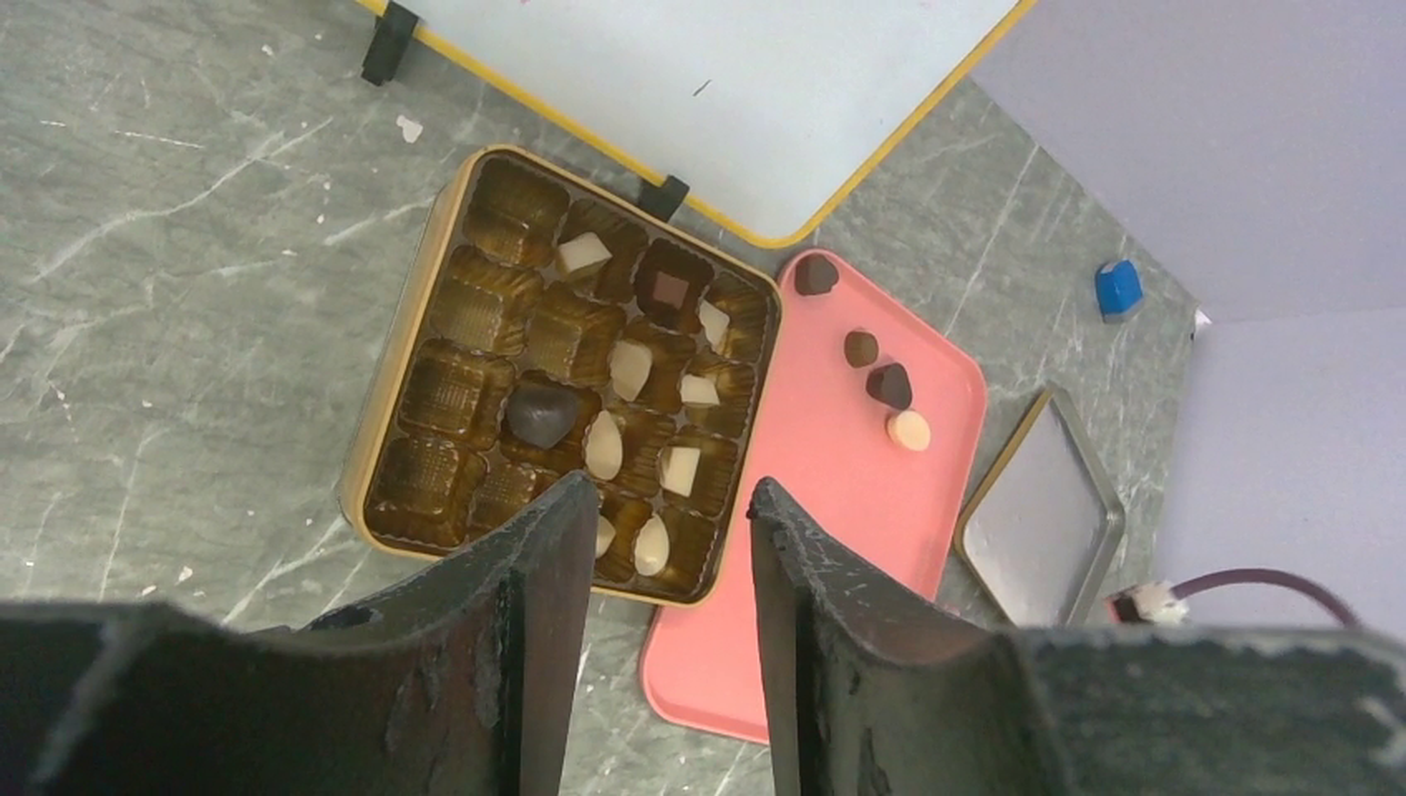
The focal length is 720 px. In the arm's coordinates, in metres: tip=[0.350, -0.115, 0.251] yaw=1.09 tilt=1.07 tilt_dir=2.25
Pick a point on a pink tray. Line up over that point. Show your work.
Pink tray: at (876, 490)
Going straight down, the gripper lands at: (404, 457)
Gap right in the image: about 0.319 m
Gap up in the image: about -0.025 m
Image right, in the arm's axes = (cos(yaw), sin(yaw)) = (cos(1.09), sin(1.09)) = (0.462, 0.887)
Image up, in the arm's axes = (-sin(yaw), cos(yaw)) = (-0.887, 0.462)
Move = gap right * image right + gap up * image up = 0.319 * (0.462, 0.887) + (-0.025) * (-0.887, 0.462) = (0.170, 0.271) m
New position = tip + move = (0.350, -0.115) + (0.170, 0.271) = (0.520, 0.156) m
Length of the move = sqrt(0.170^2 + 0.271^2) = 0.320 m
Lined up before moving (within 0.02 m)? 0.320 >= 0.02, so no
